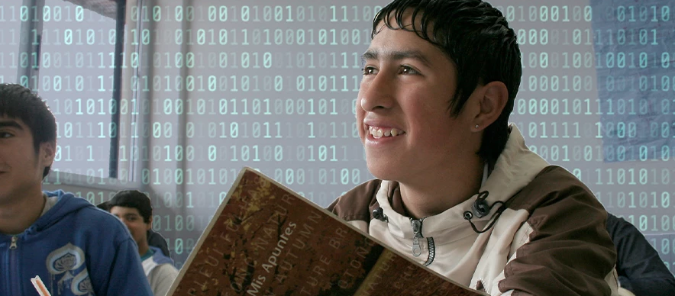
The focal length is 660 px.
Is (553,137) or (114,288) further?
(553,137)

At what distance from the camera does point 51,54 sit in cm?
317

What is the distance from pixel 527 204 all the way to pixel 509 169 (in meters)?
0.08

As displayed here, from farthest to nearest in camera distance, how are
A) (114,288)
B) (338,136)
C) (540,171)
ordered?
1. (338,136)
2. (114,288)
3. (540,171)

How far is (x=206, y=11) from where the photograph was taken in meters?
3.66

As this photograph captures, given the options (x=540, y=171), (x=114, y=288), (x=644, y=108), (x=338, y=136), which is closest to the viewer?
(x=540, y=171)

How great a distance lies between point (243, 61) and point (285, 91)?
29 centimetres

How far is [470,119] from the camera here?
88 centimetres

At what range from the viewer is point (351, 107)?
3.34m

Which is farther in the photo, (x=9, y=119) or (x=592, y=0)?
(x=592, y=0)

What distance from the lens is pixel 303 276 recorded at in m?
0.49

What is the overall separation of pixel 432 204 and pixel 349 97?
2523 millimetres

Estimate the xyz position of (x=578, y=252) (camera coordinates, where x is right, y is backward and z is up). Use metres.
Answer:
(0.24, -0.64, -0.10)

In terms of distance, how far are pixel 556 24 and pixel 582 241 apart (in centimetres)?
251

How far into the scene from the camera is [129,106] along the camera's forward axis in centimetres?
366

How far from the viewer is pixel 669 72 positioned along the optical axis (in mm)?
2761

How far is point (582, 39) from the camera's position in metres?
2.91

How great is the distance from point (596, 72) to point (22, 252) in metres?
2.37

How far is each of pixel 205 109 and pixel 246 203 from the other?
3255 millimetres

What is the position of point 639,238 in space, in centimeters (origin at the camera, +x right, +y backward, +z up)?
(114, -242, -34)

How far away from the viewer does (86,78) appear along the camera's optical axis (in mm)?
3382

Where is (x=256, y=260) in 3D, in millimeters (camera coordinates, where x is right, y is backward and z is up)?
(-57, -474, -81)

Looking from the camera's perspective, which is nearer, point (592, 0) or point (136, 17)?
point (592, 0)
